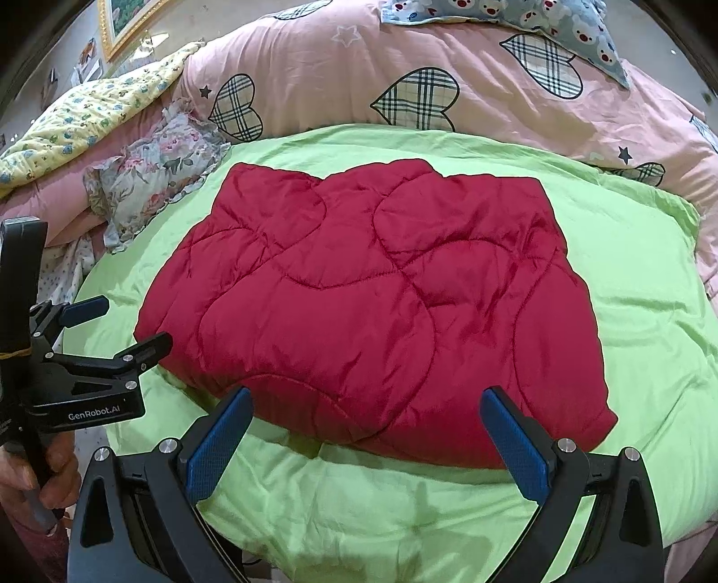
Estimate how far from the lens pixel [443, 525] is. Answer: Estimated at 15.2 cm.
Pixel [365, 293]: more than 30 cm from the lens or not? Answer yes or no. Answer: No
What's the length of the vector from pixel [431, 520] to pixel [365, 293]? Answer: That's roughly 18.1 cm.
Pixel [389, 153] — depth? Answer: The camera is 47.6 cm from pixel [389, 153].
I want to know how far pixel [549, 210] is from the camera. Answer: The depth is 23.0 cm.
